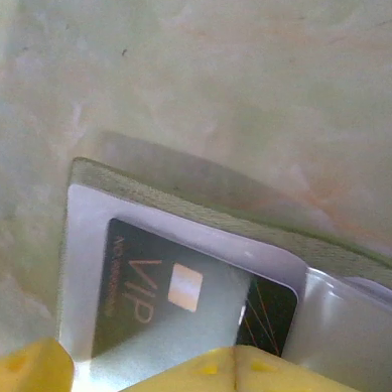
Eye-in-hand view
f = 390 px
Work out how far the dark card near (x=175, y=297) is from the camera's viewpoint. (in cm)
I'd estimate 9.9 centimeters.
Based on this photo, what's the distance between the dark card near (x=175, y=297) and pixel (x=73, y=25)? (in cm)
Just about 9.4 centimeters.
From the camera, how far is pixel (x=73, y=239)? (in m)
I'd estimate 0.115 meters.
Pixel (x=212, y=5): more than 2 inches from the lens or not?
Yes
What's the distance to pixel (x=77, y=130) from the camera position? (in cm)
It's about 13.7 centimeters away.
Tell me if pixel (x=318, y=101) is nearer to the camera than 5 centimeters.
No
